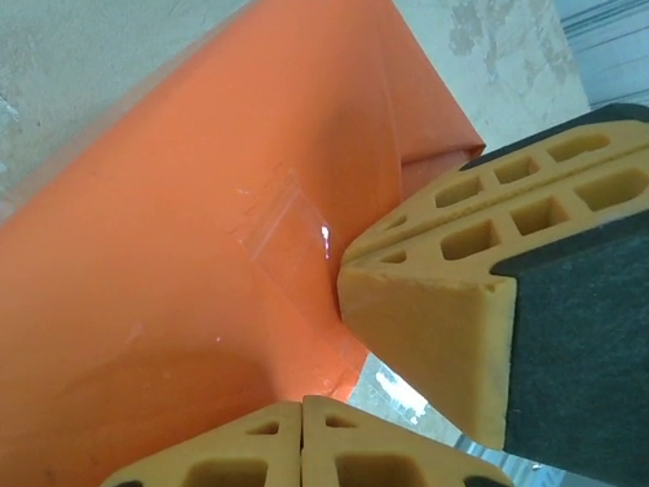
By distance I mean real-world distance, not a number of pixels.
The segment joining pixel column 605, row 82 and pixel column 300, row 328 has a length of 69.3 centimetres.
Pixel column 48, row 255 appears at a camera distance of 6.8 centimetres.
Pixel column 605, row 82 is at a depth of 64.8 centimetres.
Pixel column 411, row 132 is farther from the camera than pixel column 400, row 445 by 5.0 centimetres.
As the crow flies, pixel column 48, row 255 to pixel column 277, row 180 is 4.1 centimetres.
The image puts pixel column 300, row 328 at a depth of 9.8 centimetres.
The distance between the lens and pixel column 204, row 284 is 8.1 centimetres.
